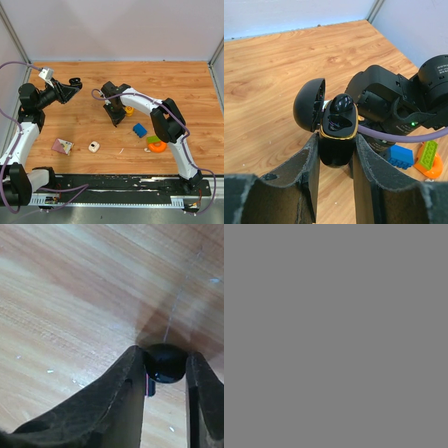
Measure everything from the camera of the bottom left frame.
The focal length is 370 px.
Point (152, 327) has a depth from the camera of 14.3 centimeters.
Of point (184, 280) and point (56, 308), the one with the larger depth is point (56, 308).
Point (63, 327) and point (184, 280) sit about 5.5 centimeters from each other.
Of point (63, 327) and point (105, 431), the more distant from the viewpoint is point (63, 327).
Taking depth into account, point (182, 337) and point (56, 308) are 4.9 centimeters apart.
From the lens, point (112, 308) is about 14.1 centimeters away.
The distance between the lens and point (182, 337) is 14.2 centimeters.
